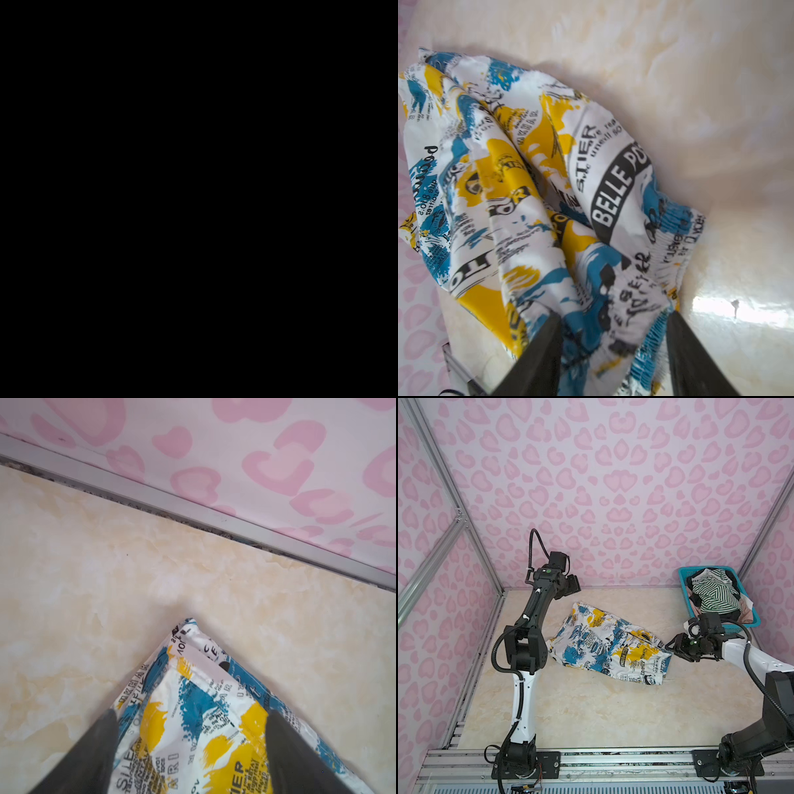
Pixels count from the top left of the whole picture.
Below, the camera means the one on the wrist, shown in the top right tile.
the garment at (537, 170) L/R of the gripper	left
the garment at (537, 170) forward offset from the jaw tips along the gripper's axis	4.6 inches
